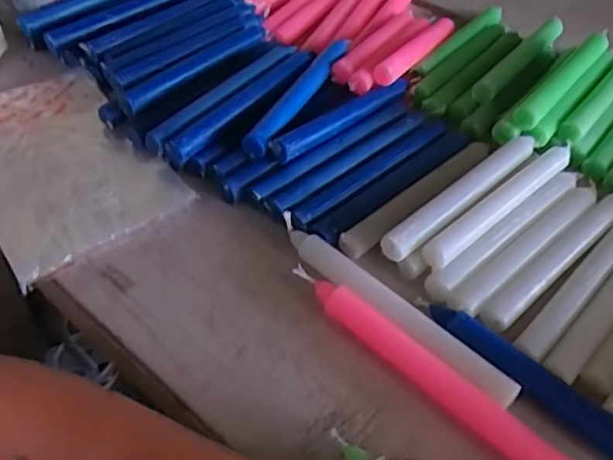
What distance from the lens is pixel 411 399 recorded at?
1.308ft

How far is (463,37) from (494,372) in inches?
17.94

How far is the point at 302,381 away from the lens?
0.408m

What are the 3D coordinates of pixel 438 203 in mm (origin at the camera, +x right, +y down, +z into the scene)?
(107, -22, 480)

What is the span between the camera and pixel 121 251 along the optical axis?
19.17 inches

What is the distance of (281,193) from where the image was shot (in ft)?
1.644

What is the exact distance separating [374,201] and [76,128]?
1.024ft

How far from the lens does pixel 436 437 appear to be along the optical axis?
382 mm

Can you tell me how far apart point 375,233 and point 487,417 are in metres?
0.166

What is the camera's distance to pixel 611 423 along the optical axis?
0.383 meters

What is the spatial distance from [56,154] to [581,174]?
1.592 feet

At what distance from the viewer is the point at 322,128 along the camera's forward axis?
551 mm

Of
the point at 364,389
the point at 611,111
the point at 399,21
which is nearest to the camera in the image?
the point at 364,389

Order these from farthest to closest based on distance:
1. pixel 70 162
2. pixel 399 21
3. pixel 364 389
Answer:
1. pixel 399 21
2. pixel 70 162
3. pixel 364 389

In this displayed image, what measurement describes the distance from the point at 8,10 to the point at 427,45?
0.505 metres

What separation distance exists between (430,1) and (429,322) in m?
0.536

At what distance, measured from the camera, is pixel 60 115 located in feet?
1.949

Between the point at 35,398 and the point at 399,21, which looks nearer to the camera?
the point at 35,398

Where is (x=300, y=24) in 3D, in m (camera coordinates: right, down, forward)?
(-0.007, -0.251, 0.725)

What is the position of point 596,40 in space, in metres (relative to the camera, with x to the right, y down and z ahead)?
(0.316, -0.206, 0.646)

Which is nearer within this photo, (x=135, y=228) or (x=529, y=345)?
(x=529, y=345)

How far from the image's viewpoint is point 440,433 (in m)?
0.384
